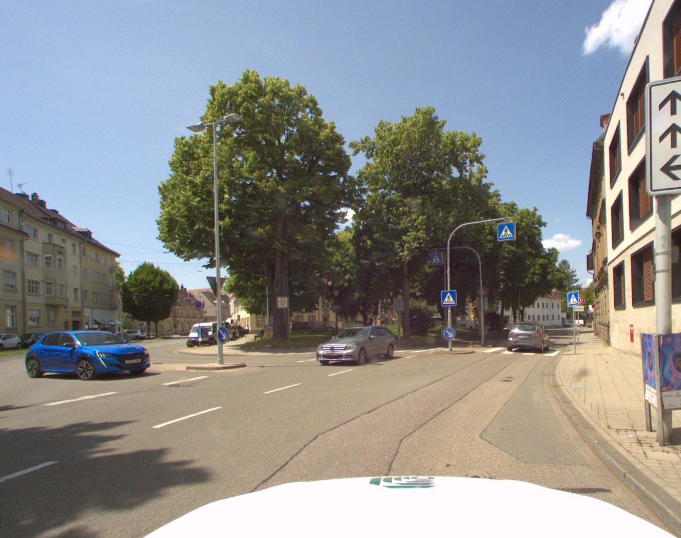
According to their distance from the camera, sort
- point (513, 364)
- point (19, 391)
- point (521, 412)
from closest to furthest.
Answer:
1. point (521, 412)
2. point (19, 391)
3. point (513, 364)

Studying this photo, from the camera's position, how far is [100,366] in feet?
40.7

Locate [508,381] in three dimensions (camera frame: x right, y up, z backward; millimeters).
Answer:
(4381, -2848, -9649)

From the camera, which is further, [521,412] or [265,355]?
[265,355]

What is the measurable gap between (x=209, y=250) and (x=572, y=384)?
22593 mm

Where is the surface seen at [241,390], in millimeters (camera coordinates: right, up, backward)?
(-2208, -2784, -9333)

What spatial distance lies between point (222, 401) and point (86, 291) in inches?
2594

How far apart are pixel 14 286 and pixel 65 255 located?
1209 cm

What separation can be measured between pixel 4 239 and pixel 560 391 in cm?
5565

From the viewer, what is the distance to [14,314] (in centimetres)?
4750

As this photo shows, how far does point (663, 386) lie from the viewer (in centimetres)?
400

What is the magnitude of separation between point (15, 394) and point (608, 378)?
45.1 ft

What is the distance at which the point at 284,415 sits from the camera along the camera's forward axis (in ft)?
21.6

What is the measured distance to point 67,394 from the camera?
950 cm

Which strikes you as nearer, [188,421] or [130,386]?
[188,421]

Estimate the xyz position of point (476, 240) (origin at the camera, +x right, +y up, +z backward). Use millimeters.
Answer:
(9711, 1979, -27755)

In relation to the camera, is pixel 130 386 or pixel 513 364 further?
pixel 513 364

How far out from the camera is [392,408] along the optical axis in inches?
270

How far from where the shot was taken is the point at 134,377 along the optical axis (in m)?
12.4

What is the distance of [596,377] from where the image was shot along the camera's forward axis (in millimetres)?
8898

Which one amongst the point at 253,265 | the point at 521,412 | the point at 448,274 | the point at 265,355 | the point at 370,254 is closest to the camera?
the point at 521,412

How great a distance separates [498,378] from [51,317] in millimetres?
59377

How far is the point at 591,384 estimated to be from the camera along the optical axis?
7.97 metres
